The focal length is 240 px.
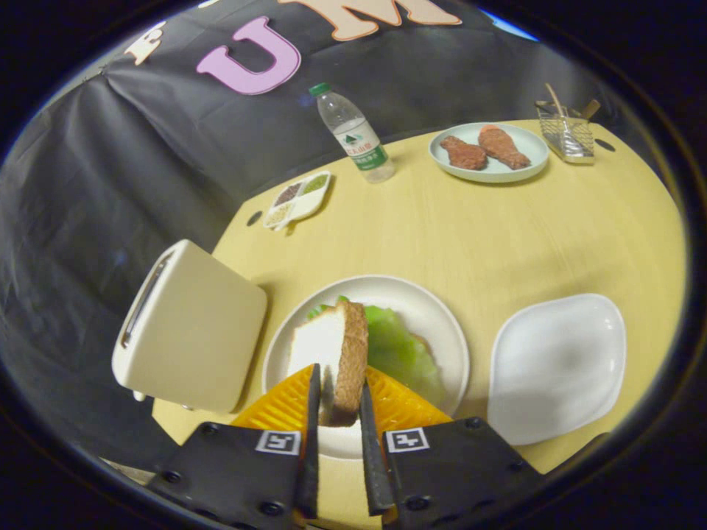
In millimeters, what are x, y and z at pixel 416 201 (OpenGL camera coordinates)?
(95, 109, -341)

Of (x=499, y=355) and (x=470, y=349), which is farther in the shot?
(x=470, y=349)

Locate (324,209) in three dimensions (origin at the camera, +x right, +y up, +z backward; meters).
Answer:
(-0.054, 0.121, -0.443)

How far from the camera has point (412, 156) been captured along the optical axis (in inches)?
16.64

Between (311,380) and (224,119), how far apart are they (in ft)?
2.608

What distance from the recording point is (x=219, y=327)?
0.823ft

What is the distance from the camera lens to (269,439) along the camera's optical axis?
2.21 inches

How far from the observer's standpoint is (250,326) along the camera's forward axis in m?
0.292

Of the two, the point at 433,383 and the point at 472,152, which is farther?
the point at 472,152

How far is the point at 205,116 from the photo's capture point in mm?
498

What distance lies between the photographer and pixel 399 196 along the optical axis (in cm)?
36.5

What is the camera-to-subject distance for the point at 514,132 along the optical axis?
0.290m

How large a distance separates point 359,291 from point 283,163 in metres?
0.623

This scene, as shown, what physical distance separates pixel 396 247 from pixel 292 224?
25.0cm

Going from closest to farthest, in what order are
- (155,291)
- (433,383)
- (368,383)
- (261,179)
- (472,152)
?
(368,383)
(433,383)
(155,291)
(472,152)
(261,179)

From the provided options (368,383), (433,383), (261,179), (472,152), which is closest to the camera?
(368,383)

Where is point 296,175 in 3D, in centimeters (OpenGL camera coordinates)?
(-18.1, 33.6, -72.1)

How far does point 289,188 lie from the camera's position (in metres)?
0.553

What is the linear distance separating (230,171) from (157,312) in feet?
2.334

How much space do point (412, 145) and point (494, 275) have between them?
1.268ft

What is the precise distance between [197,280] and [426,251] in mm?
274

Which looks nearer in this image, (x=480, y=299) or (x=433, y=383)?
(x=433, y=383)

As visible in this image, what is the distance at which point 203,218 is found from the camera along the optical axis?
0.755 meters
